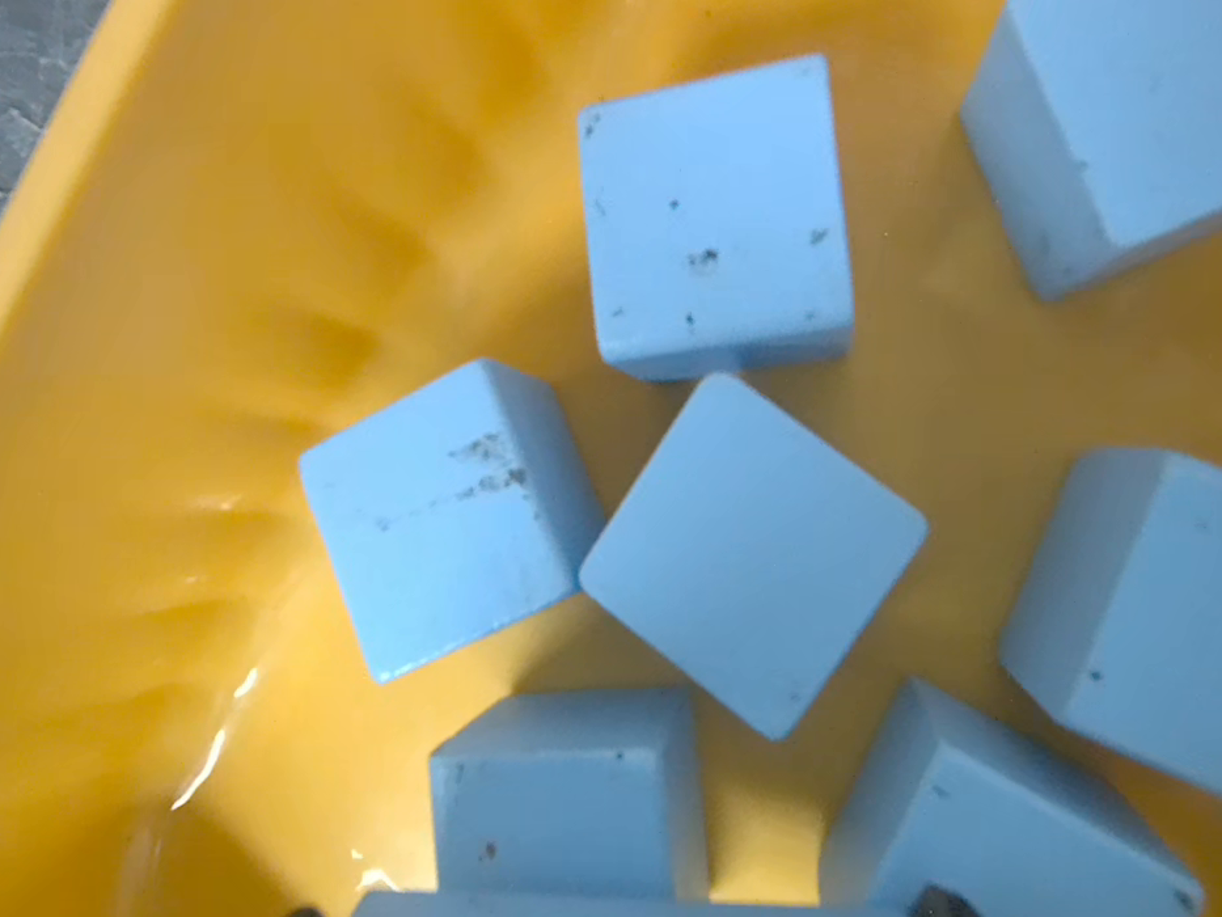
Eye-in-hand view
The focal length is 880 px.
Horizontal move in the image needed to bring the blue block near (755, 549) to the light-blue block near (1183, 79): right.
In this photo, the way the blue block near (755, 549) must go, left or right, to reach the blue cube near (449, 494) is left.
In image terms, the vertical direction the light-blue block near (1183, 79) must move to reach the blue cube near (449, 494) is down.
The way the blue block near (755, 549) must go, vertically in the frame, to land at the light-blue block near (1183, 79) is up.
